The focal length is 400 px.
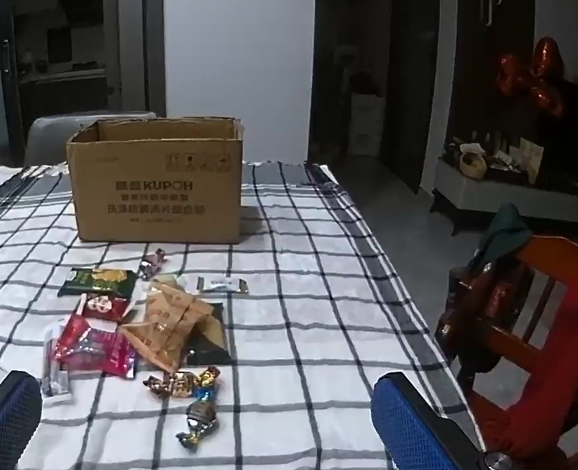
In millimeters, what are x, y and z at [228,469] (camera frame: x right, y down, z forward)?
(-38, 171, 258)

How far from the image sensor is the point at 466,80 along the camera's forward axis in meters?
2.35

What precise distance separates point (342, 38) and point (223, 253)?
3.68m

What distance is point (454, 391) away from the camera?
34.6 cm

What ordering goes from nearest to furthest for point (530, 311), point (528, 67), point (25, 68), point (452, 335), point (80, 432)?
point (80, 432) < point (452, 335) < point (530, 311) < point (528, 67) < point (25, 68)

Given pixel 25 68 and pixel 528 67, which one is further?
pixel 25 68

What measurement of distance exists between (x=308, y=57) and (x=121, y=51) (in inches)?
33.00

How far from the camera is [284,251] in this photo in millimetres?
559

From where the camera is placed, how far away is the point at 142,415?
0.29 m

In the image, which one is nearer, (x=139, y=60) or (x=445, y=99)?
(x=139, y=60)

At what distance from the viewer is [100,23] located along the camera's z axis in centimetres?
315.5

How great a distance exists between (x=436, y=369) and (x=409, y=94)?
3.12 metres

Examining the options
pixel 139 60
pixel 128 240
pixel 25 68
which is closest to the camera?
pixel 128 240

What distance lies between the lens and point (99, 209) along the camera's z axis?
50.6 centimetres

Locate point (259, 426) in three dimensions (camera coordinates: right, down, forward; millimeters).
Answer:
(-19, 153, 299)

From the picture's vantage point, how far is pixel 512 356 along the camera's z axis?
22.72 inches

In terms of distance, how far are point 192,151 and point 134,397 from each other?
1.004 feet

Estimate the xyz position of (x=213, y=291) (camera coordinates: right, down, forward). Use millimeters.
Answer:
(-86, 65, 457)

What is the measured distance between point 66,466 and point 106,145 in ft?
1.25

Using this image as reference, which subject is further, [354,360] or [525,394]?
[525,394]

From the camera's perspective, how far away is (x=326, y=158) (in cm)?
355.5

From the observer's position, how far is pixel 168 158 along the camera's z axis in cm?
48.7

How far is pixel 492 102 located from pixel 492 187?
606 millimetres
